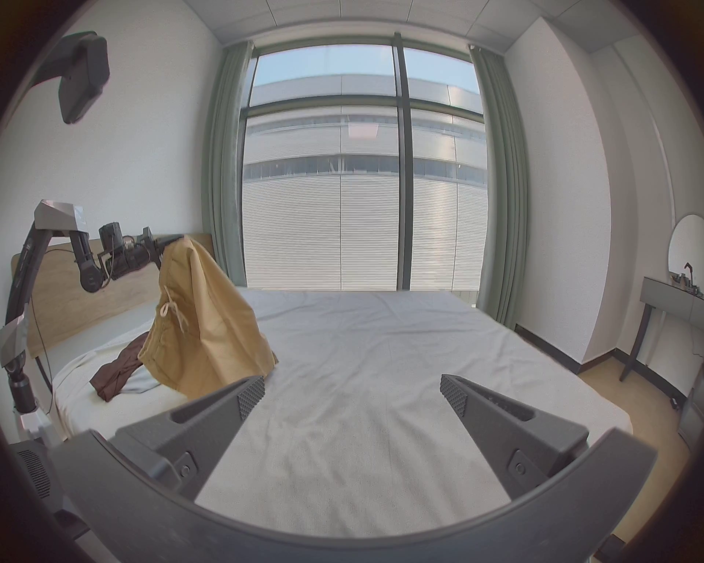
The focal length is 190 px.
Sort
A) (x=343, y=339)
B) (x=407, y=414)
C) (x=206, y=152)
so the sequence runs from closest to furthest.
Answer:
(x=407, y=414), (x=343, y=339), (x=206, y=152)

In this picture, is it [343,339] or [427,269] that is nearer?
[343,339]

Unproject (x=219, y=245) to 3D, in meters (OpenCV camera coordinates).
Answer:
(-1.107, -0.303, 1.378)

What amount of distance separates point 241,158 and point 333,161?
0.859m

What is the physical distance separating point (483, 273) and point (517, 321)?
0.589 metres

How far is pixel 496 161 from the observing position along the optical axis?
1171 millimetres

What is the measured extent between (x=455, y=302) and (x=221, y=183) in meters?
1.987

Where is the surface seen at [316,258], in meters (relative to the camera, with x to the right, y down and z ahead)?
(-0.298, -0.193, 1.572)

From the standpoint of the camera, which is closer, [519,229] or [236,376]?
[236,376]

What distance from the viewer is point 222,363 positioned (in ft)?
1.258

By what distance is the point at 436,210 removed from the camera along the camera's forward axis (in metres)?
1.409

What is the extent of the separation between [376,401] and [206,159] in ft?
6.717

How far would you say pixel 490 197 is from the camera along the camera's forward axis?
1266mm

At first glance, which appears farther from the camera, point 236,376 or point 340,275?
point 340,275

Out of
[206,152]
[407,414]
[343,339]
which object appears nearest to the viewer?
[407,414]

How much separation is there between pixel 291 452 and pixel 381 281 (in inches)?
56.13

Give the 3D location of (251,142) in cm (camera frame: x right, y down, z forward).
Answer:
(-92.5, -128.6, 138.5)

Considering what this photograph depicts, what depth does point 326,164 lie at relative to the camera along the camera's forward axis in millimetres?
1432

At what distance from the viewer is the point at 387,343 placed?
714 mm

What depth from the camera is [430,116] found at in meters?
1.268

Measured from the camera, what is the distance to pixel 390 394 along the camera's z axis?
448 millimetres

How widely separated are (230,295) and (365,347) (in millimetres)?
487

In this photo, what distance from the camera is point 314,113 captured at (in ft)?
4.383
